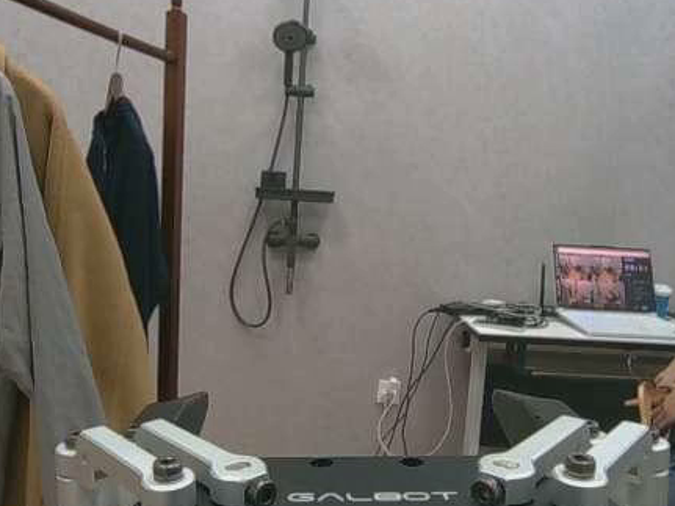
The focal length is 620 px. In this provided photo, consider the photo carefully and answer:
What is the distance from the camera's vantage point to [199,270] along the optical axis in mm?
2274

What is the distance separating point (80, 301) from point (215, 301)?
152.3cm

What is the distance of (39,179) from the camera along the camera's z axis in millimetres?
775

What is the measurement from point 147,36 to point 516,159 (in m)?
1.396

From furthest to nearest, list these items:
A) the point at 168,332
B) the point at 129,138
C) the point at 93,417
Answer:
the point at 168,332 > the point at 129,138 > the point at 93,417

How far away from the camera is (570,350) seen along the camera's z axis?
184.9cm

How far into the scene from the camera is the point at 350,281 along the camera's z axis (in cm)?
230.4

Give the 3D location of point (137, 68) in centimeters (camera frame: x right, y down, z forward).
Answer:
(-72.1, -66.4, 220.0)

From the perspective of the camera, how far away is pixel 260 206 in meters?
2.262

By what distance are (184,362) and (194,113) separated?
0.923 metres

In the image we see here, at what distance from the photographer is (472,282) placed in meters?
2.325

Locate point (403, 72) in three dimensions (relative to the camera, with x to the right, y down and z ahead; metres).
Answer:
(0.237, -0.652, 2.248)

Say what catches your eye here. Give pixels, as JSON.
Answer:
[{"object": "garment", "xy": [126, 199]}]

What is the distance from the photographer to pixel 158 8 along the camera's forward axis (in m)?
2.164

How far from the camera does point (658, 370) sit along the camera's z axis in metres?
1.781

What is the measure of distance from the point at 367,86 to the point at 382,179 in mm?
338

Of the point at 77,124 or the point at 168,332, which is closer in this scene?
the point at 168,332

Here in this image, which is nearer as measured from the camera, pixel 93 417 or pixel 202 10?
pixel 93 417
